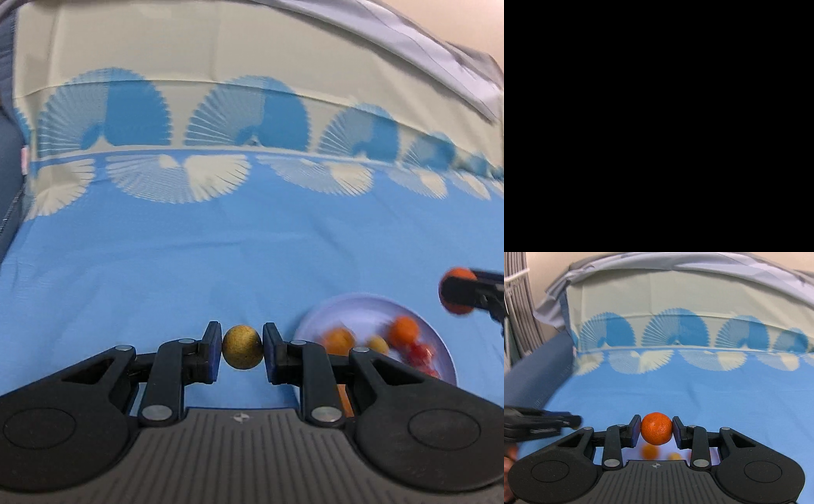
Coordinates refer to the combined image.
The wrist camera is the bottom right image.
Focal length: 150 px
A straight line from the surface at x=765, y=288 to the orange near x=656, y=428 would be 71 centimetres long.
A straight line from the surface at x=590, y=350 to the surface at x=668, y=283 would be 44 centimetres long.
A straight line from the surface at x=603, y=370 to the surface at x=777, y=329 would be 80 centimetres long.
